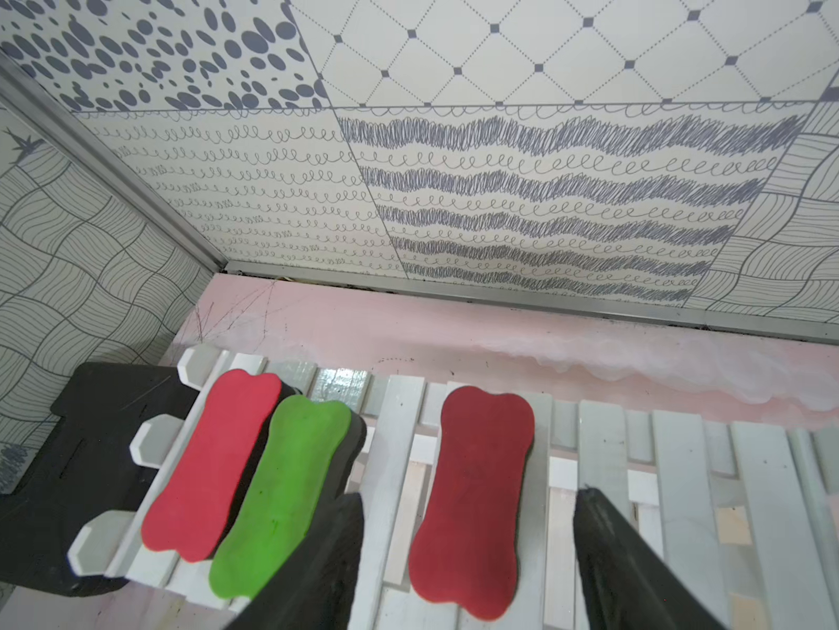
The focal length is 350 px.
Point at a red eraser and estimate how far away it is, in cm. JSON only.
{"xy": [461, 560], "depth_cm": 12.5}
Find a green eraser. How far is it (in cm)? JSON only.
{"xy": [318, 434], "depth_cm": 14.9}
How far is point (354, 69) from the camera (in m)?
0.32
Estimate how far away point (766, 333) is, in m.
0.46
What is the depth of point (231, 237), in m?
0.61
